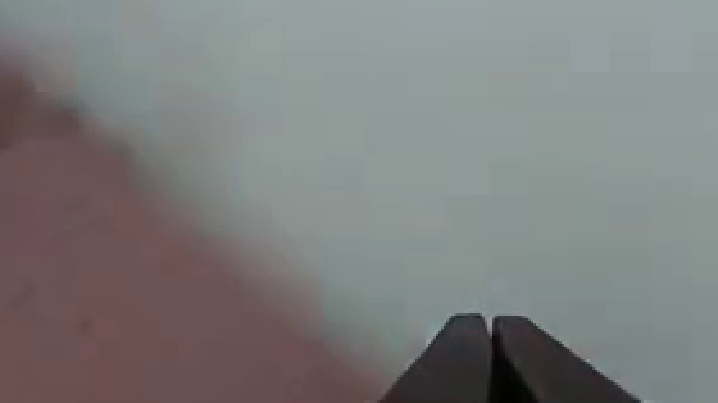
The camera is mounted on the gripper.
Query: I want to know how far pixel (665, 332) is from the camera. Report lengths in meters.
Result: 0.189 m
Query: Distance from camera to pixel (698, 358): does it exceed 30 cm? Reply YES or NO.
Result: NO
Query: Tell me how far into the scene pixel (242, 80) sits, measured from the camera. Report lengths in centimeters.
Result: 20.7 cm
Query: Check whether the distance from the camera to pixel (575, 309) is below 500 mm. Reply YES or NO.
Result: YES
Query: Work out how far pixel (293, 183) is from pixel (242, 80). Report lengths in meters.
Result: 0.029 m
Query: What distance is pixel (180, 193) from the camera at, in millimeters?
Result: 200 mm
